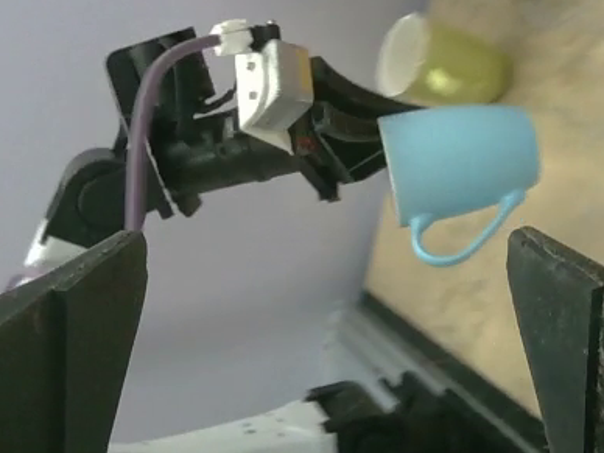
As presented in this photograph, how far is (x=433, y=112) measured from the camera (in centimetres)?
42.2

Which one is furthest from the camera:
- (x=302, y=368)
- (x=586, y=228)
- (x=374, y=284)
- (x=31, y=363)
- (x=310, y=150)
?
(x=302, y=368)

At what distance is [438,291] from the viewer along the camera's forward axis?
0.69 m

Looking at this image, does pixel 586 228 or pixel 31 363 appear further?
pixel 586 228

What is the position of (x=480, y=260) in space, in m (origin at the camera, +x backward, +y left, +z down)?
(-0.624, -0.183, 0.035)

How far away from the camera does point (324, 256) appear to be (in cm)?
85.4

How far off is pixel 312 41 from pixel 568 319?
2.329 ft

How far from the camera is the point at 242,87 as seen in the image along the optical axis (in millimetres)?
357

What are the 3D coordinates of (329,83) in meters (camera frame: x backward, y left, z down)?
(-0.405, -0.018, -0.096)

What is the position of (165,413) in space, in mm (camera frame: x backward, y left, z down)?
(-831, 178, 244)

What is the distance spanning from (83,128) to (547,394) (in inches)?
26.41

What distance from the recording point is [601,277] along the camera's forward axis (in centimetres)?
10.5

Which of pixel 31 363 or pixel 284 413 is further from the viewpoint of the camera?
pixel 284 413

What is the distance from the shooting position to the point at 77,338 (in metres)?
0.11

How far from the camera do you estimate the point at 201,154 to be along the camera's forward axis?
42.9 centimetres

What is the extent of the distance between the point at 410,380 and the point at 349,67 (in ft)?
1.31

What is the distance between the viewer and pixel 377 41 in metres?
0.80

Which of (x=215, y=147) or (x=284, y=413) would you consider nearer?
(x=215, y=147)

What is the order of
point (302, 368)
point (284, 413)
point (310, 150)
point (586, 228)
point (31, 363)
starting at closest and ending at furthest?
point (31, 363) → point (310, 150) → point (586, 228) → point (284, 413) → point (302, 368)

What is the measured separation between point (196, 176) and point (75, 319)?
330mm

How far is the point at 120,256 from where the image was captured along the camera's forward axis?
0.13 m

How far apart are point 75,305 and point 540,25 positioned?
22.79 inches

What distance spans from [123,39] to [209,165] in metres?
0.34
